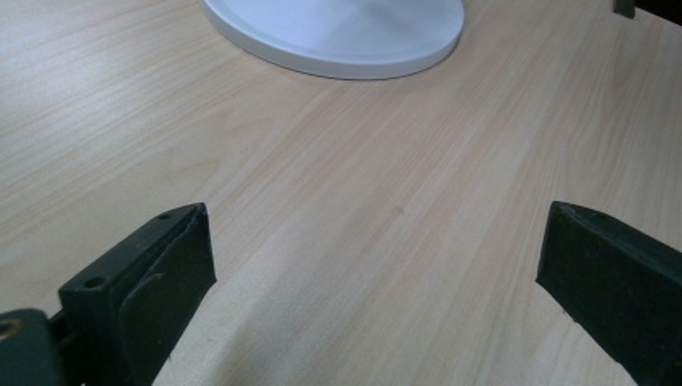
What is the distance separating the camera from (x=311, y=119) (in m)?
0.20

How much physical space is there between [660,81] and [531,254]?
24.4 centimetres

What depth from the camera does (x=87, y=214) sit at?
0.495 feet

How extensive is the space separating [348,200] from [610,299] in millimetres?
118

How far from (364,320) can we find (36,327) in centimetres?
11.1

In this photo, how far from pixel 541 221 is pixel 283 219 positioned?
0.448 feet

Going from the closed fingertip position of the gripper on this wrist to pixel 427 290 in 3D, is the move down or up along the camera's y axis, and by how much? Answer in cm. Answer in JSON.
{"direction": "down", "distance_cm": 3.6}

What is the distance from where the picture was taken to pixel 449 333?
0.476 feet

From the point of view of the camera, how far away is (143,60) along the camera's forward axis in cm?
20.8

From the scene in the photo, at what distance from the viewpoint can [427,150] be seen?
204 mm

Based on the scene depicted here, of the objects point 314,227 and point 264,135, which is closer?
point 314,227

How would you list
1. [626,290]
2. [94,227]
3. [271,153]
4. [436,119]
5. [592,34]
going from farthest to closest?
[592,34]
[436,119]
[271,153]
[94,227]
[626,290]

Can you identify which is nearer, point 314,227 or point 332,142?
point 314,227

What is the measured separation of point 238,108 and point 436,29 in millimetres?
161

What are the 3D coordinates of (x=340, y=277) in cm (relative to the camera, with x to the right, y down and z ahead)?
(0.0, 3.7, 15.2)

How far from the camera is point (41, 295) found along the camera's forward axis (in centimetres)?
13.1

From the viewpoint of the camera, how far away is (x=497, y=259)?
0.17m

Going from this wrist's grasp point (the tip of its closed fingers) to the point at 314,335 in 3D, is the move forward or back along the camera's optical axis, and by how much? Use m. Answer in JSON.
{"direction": "forward", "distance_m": 0.023}

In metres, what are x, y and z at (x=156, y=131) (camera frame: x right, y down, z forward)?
(-0.096, -0.032, 0.181)

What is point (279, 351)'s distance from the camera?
0.433 feet

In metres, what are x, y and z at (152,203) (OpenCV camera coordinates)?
(-0.086, 0.005, 0.158)

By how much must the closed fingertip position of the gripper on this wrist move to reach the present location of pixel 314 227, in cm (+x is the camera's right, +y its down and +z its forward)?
(-2.2, 0.9, 5.1)

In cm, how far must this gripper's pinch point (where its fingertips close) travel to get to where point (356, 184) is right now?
6.9

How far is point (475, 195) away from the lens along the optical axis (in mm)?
190

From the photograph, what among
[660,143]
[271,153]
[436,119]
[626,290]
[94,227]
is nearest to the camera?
[626,290]

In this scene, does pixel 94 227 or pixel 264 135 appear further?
pixel 264 135

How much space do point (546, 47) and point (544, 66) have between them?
0.03 meters
